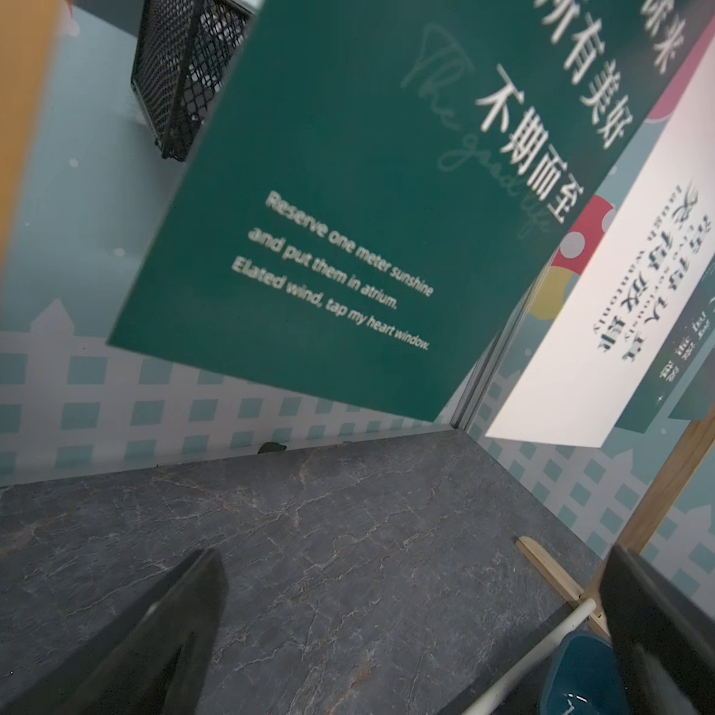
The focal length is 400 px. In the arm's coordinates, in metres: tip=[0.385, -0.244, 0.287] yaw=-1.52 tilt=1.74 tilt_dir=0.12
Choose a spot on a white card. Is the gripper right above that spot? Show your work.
White card: at (567, 400)
Spot straight below the gripper: below the picture
Offset right in the picture ~ 0.060 m
Offset up in the picture ~ 0.079 m
Picture right, in the arm's axes = (cos(yaw), sin(yaw)) = (cos(-1.52), sin(-1.52)) = (0.051, -0.999)
Picture up, in the arm's axes = (-sin(yaw), cos(yaw)) = (0.999, 0.051)
Move = offset right * picture right + offset up * picture up = 0.060 * (0.051, -0.999) + 0.079 * (0.999, 0.051) = (0.082, -0.056) m
Goal = tip + move = (0.385, -0.244) + (0.082, -0.056) = (0.467, -0.300) m
Length of the move = sqrt(0.082**2 + (-0.056)**2) = 0.099 m
Lined up (within 0.02 m)? 0.099 >= 0.02, so no
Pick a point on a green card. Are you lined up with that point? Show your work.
Green card: at (416, 135)
Spot straight below the gripper: below the picture
Offset right in the picture ~ -0.033 m
Offset up in the picture ~ 0.021 m
Picture right, in the arm's axes = (cos(yaw), sin(yaw)) = (cos(-1.52), sin(-1.52)) = (0.051, -0.999)
Picture up, in the arm's axes = (-sin(yaw), cos(yaw)) = (0.999, 0.051)
Move = offset right * picture right + offset up * picture up = -0.033 * (0.051, -0.999) + 0.021 * (0.999, 0.051) = (0.019, 0.034) m
Goal = tip + move = (0.385, -0.244) + (0.019, 0.034) = (0.404, -0.210) m
Length of the move = sqrt(0.019**2 + 0.034**2) = 0.039 m
Lined up (within 0.02 m)? 0.039 >= 0.02, so no
